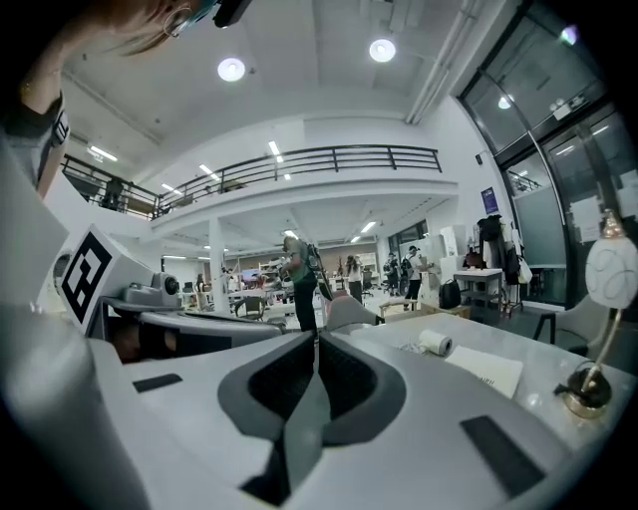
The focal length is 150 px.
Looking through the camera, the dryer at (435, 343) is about 16.4 inches away.
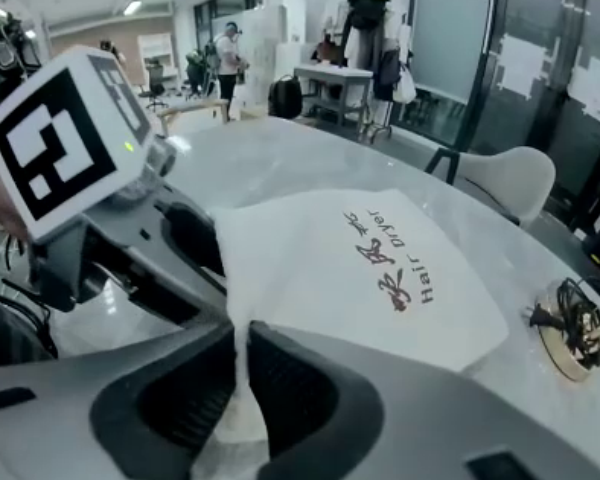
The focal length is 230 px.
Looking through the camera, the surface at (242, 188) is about 14.9 inches away.
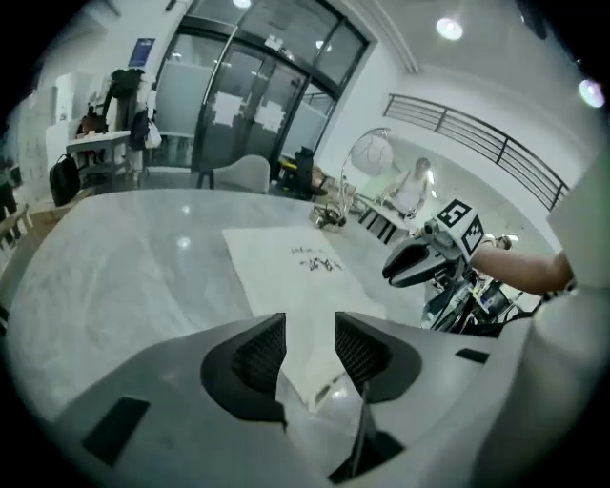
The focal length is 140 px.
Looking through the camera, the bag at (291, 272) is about 10.5 inches away.
